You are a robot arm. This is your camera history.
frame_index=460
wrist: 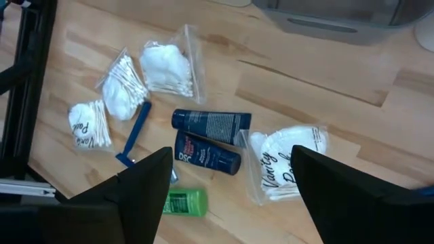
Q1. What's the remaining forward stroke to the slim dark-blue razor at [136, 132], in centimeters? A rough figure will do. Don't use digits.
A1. twenty-two centimetres

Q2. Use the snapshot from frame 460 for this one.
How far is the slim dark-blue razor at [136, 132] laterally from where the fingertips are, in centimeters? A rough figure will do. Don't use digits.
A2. left fourteen centimetres

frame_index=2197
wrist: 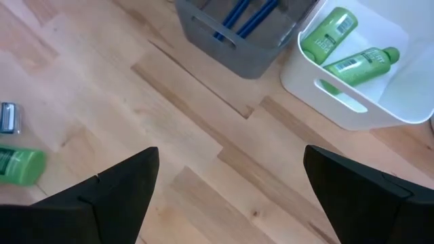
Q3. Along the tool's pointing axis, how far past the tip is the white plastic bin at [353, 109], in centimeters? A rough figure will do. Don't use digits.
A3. twelve centimetres

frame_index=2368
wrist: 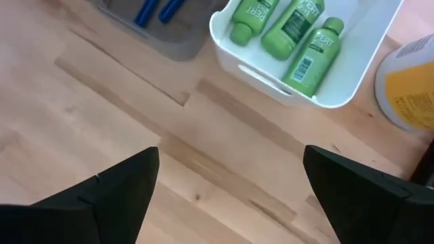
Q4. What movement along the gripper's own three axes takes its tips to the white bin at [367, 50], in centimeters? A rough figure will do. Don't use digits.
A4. right thirteen centimetres; up five centimetres; forward twelve centimetres

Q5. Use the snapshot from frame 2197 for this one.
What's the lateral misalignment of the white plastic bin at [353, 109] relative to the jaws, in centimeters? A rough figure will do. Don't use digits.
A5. right thirteen centimetres

